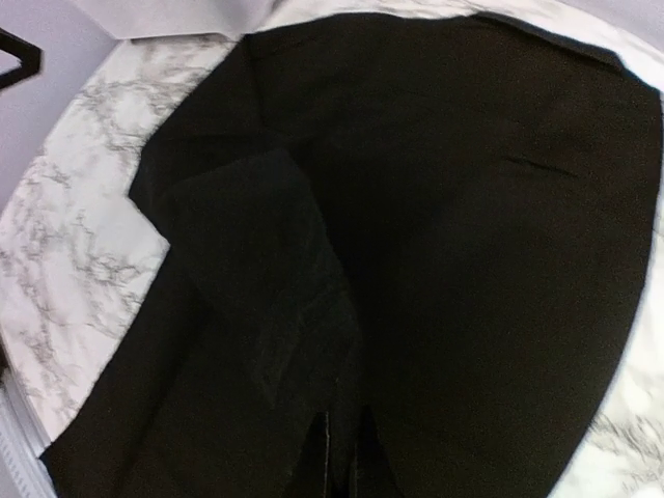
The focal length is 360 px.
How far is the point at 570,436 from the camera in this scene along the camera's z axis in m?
0.160

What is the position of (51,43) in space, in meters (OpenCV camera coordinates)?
(-0.458, -0.342, 0.410)

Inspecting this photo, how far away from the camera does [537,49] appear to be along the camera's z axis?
0.240 meters

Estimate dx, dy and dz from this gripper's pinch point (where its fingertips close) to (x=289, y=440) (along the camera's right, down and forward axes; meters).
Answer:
(-0.023, 0.074, 0.115)

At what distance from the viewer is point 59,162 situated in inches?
16.11

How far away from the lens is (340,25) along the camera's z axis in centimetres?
31.1

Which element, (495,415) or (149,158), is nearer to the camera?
(495,415)

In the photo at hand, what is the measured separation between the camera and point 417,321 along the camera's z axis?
0.685 ft

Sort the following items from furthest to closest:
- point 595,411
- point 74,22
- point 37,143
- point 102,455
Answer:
point 37,143 > point 74,22 > point 102,455 > point 595,411

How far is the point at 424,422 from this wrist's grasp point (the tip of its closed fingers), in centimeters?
12.4

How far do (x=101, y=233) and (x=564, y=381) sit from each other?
42.1cm

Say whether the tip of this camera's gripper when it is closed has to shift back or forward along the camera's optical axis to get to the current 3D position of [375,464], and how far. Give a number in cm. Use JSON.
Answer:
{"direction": "back", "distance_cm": 2.5}

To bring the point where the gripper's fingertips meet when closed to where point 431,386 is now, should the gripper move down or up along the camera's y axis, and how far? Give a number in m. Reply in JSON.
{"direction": "down", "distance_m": 0.031}

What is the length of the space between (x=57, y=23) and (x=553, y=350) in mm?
763

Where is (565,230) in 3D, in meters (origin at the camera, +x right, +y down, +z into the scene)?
(0.156, -0.010, 0.194)

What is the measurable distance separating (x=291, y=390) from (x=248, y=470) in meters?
0.068

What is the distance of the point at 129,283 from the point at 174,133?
0.150m

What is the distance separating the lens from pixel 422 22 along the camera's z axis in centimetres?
28.9

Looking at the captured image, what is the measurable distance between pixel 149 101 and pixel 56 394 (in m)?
0.355

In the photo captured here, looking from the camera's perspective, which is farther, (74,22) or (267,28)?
(74,22)

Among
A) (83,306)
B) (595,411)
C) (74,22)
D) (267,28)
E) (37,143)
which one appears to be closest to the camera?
(595,411)

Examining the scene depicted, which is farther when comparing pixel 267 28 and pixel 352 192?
pixel 267 28

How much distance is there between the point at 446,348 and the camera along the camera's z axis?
0.651 feet

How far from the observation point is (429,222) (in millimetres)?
225

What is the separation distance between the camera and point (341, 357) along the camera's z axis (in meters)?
0.215

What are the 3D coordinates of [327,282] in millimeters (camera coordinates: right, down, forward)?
(2, 23, 233)

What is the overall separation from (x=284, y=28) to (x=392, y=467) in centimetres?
41.2
